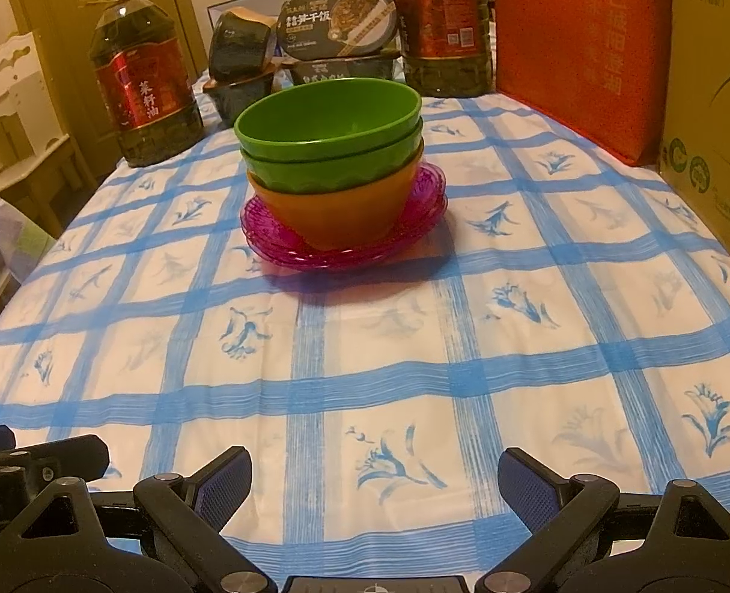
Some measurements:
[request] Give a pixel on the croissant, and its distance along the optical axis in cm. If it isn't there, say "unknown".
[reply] unknown
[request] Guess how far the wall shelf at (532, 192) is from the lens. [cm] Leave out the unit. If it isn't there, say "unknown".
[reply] unknown
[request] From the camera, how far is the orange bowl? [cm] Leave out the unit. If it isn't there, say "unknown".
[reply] 33.6
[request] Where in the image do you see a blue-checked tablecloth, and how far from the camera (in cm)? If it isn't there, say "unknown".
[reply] (376, 363), 31.5 cm
